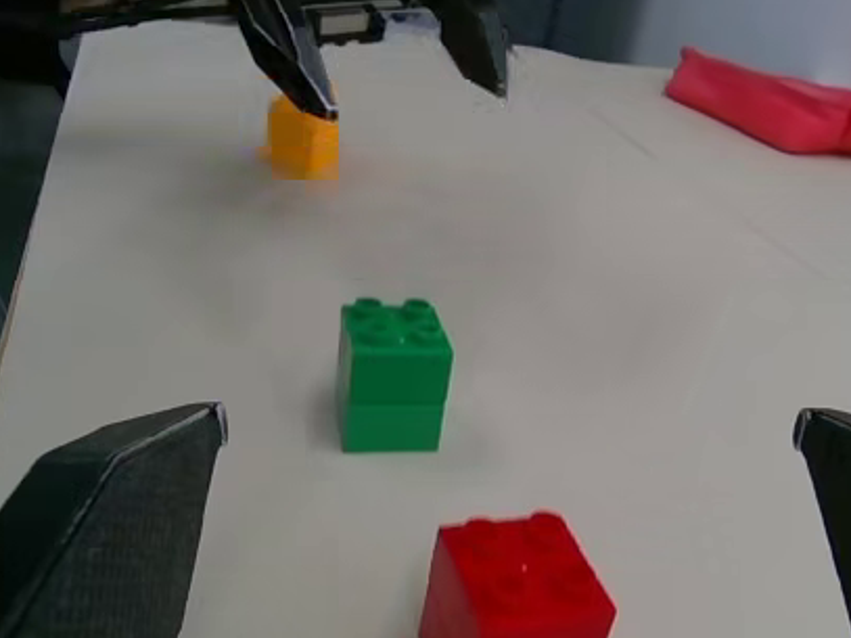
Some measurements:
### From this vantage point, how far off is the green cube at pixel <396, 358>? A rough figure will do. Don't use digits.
Twenty-three centimetres

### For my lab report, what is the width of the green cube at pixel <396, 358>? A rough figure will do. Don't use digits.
Three centimetres

